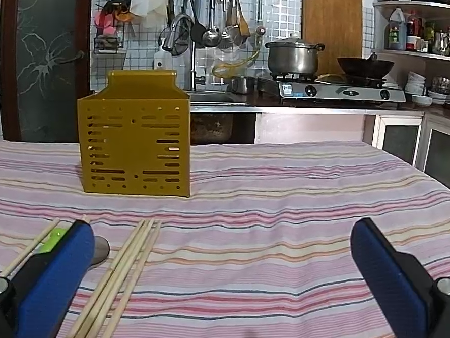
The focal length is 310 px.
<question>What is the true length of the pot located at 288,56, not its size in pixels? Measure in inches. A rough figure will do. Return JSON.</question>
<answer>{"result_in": 9}</answer>
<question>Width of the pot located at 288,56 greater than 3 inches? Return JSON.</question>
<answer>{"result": true}</answer>
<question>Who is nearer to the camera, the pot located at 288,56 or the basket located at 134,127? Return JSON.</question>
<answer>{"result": "basket"}</answer>
